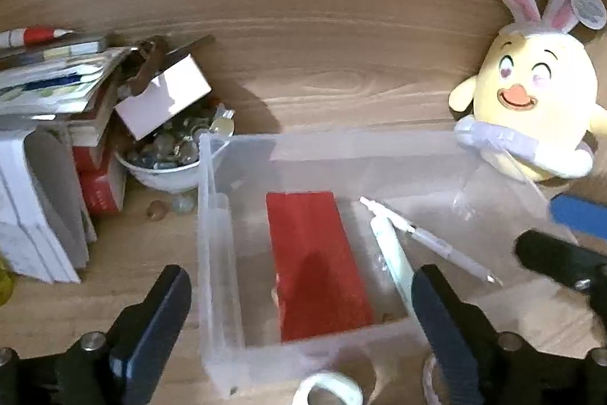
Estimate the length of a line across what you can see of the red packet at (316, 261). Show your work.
Actual size ≈ 5.5 cm
Endpoints: (274, 267), (354, 257)
Size in pixels = √((354 − 274)² + (267 − 257)²) = 81 px
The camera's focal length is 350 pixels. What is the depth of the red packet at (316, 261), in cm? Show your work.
Distance = focal length × actual size / size in pixels = 350 × 5.5 / 81 = 23.8 cm
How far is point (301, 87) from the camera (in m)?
0.364
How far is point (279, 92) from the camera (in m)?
0.360
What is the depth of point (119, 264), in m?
0.246
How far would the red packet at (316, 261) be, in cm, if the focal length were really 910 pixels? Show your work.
Distance = focal length × actual size / size in pixels = 910 × 5.5 / 81 = 61.8 cm
